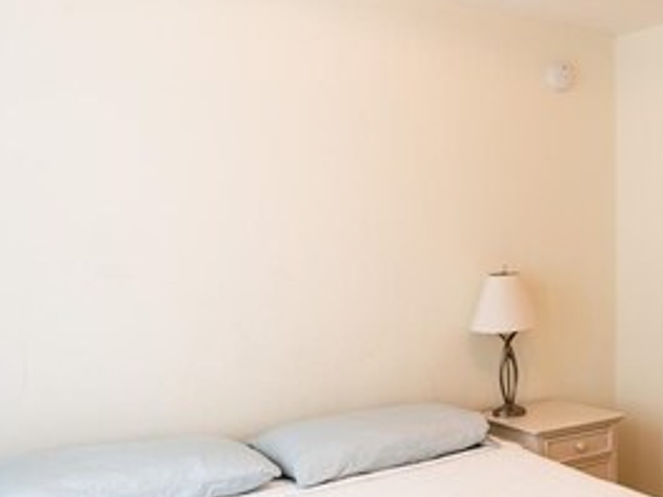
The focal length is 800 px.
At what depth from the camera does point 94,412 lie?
291 cm

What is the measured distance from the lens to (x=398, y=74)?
347 cm

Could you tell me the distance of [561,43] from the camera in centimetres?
389

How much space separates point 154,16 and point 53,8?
32 cm

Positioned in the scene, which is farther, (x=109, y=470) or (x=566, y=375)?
(x=566, y=375)

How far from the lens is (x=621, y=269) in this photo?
404 centimetres

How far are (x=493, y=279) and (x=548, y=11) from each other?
4.24 feet

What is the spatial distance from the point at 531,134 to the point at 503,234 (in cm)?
52

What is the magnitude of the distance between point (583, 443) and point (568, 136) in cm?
152

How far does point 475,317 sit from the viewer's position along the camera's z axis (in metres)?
3.52

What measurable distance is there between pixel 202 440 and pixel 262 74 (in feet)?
4.53

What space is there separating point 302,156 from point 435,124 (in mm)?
675

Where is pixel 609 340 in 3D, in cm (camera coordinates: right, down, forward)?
(146, 48, 404)

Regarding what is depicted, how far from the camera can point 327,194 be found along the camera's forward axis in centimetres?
331

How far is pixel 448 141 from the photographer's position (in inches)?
141

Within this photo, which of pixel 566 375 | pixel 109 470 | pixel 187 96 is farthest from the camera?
pixel 566 375

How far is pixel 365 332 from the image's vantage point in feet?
11.2

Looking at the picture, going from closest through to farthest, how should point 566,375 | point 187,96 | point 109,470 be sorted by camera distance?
point 109,470, point 187,96, point 566,375

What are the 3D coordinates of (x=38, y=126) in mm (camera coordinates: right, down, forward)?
(-939, -401, 2841)

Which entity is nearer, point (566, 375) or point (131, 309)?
point (131, 309)

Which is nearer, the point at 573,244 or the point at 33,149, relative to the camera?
the point at 33,149

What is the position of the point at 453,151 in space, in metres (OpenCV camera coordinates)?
(0.56, -0.44, 3.60)

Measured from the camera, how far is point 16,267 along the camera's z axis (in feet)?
9.23
